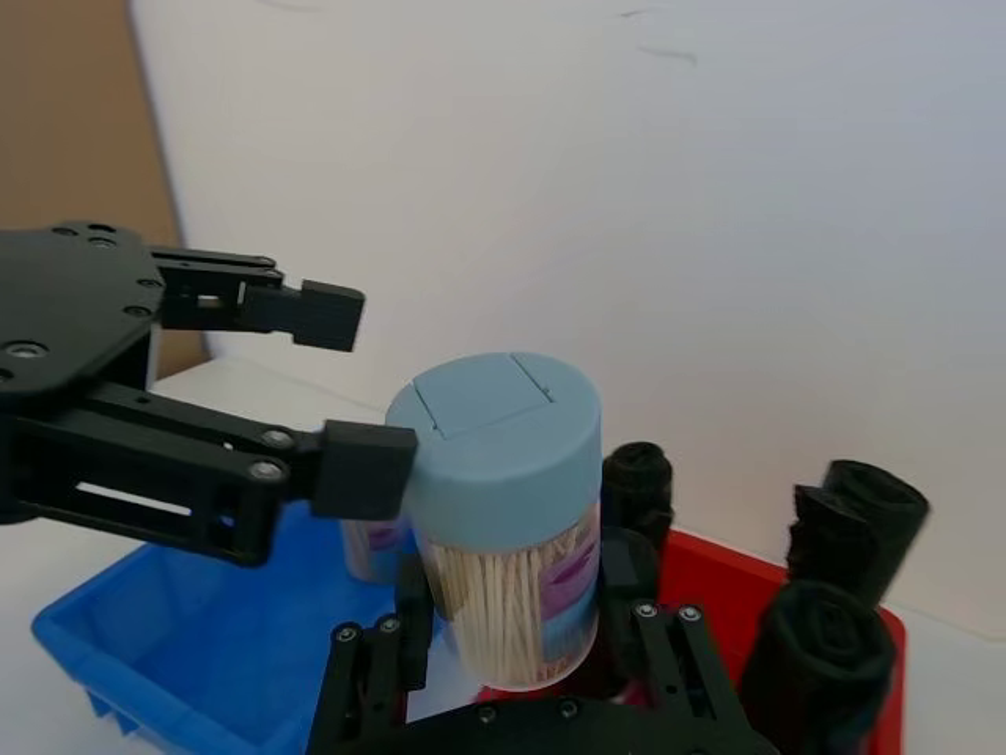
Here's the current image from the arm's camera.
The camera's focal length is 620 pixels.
At full length, the tub measures close to eighty-three millimetres.
Edge to edge, the tub spans forty-two millimetres.
